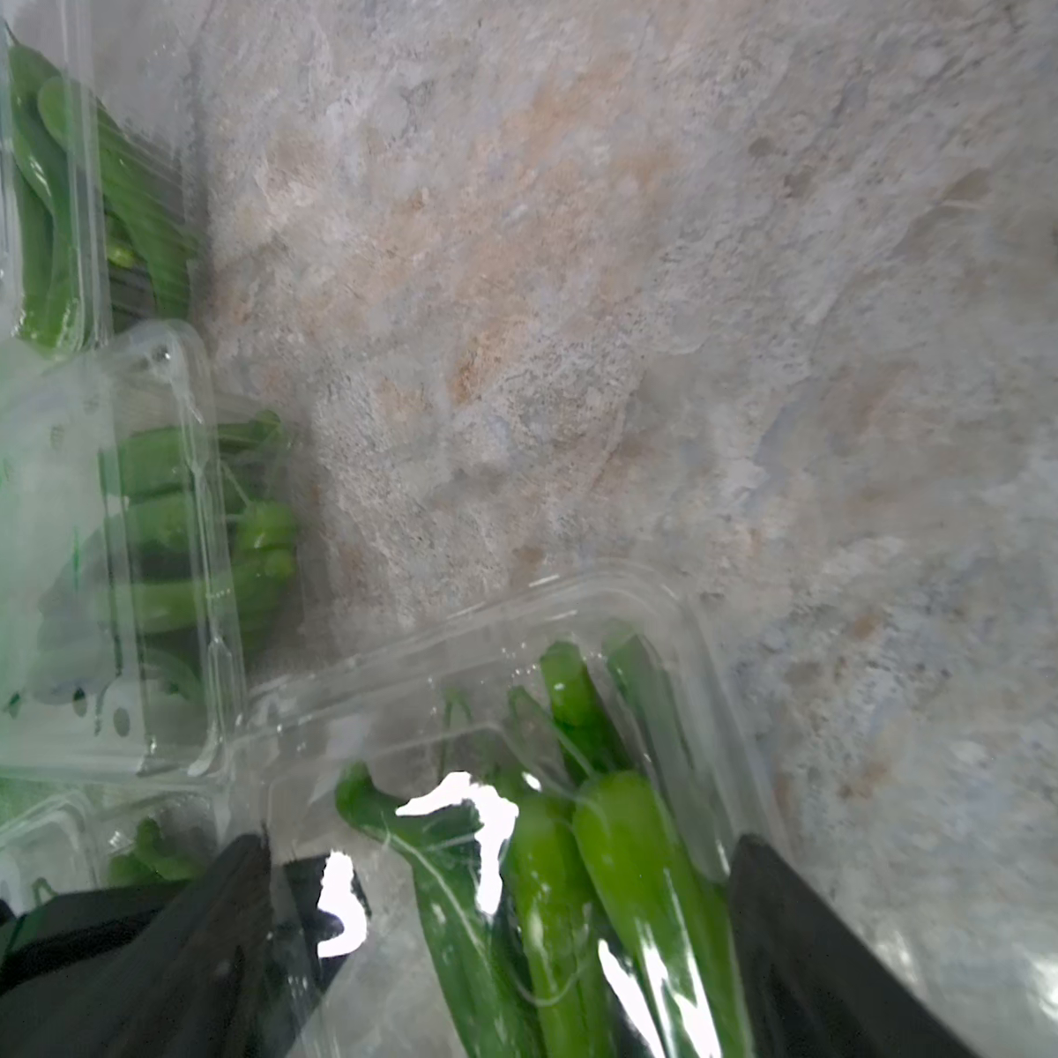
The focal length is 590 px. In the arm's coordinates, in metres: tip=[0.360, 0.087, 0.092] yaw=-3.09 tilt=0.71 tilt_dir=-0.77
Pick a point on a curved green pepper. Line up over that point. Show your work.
Curved green pepper: at (665, 909)
Spot straight below the gripper: (657, 734)
Gap right in the image ~ 0.012 m
Gap up in the image ~ -0.025 m
Image right, in the arm's axes = (cos(yaw), sin(yaw)) = (cos(-3.09), sin(-3.09)) = (-0.999, -0.052)
Image up, in the arm's axes = (-sin(yaw), cos(yaw)) = (0.052, -0.999)
Move = gap right * image right + gap up * image up = 0.012 * (-0.999, -0.052) + (-0.025) * (0.052, -0.999) = (-0.013, 0.024) m
Target = tip + move = (0.360, 0.087) + (-0.013, 0.024) = (0.347, 0.111) m
Length of the move = sqrt((-0.013)**2 + 0.024**2) = 0.027 m
Lined up before the move (within 0.02 m)? 0.027 >= 0.02, so no
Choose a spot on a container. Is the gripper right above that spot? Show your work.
Container: at (100, 497)
Spot straight below the gripper: (657, 734)
Gap right in the image ~ -0.141 m
Gap up in the image ~ 0.060 m
Image right, in the arm's axes = (cos(yaw), sin(yaw)) = (cos(-3.09), sin(-3.09)) = (-0.999, -0.052)
Image up, in the arm's axes = (-sin(yaw), cos(yaw)) = (0.052, -0.999)
Move = gap right * image right + gap up * image up = -0.141 * (-0.999, -0.052) + 0.060 * (0.052, -0.999) = (0.144, -0.053) m
Target = tip + move = (0.360, 0.087) + (0.144, -0.053) = (0.504, 0.034) m
Length of the move = sqrt(0.144**2 + (-0.053)**2) = 0.153 m
Lined up (within 0.02 m)? 0.153 >= 0.02, so no
